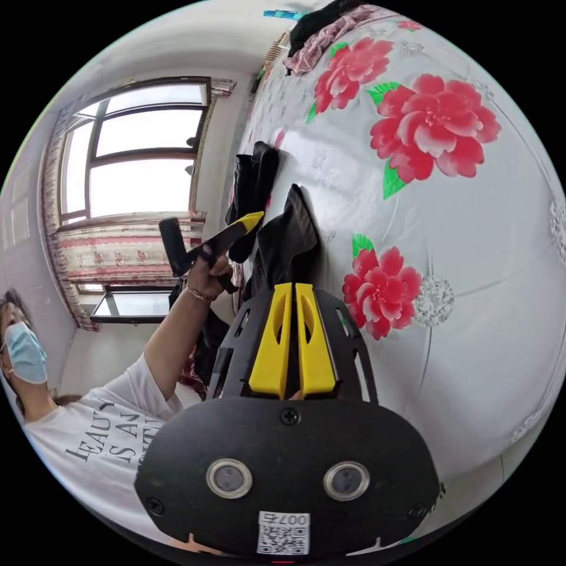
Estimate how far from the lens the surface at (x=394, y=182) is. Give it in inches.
Roughly 4.7 inches from the viewpoint.
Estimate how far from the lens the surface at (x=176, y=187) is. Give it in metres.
Its depth is about 1.660 metres.
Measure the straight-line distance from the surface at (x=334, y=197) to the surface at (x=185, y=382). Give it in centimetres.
Around 253.8 centimetres.
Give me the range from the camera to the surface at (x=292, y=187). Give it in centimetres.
About 28.7 centimetres.
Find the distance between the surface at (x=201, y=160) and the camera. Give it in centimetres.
141.1 centimetres or so.
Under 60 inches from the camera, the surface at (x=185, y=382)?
no
